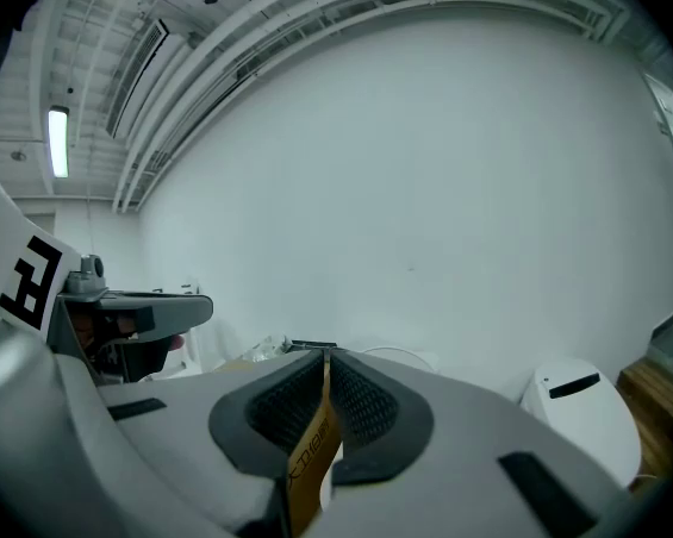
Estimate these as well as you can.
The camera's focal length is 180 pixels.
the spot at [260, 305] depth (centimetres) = 107.4
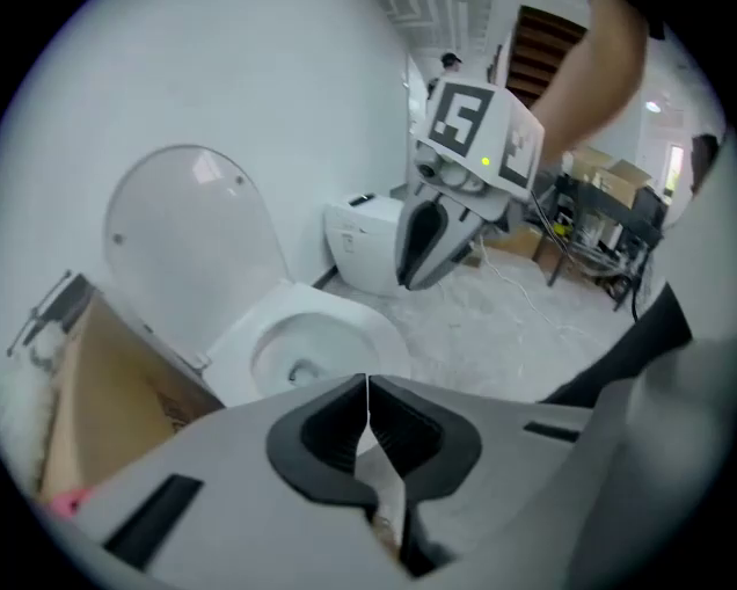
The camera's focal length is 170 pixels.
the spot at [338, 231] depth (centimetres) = 86.7
